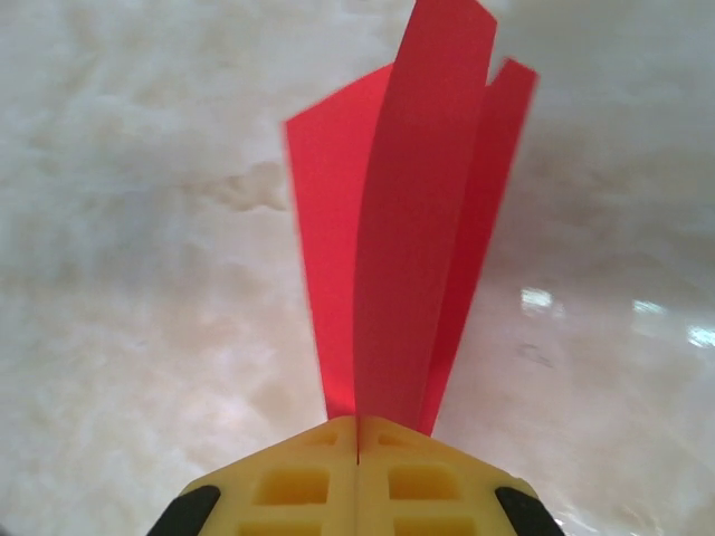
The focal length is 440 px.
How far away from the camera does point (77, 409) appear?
30.0cm

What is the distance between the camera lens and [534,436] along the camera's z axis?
17.3 cm

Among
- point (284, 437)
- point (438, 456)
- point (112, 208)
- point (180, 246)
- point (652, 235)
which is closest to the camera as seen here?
point (438, 456)

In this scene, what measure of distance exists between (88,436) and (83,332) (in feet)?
0.23

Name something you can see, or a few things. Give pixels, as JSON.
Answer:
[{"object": "paper plane", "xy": [391, 257]}]

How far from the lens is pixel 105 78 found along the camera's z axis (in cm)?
29.7

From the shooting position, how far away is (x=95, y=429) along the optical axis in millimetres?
291

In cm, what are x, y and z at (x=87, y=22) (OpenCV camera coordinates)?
(-19.2, -17.7, 30.8)

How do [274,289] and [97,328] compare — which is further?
[97,328]

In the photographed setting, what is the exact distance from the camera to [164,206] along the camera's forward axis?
0.27 meters

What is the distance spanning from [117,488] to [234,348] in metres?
0.14

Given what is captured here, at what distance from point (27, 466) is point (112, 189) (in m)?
0.22

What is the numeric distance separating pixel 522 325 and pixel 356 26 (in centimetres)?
16.1

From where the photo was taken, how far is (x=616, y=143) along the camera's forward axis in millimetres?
163

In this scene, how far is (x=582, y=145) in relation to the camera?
0.17 metres

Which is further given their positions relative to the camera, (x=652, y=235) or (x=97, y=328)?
(x=97, y=328)

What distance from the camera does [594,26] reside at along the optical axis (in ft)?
0.55

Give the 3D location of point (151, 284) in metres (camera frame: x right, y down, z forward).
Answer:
(-0.128, 0.007, 0.271)
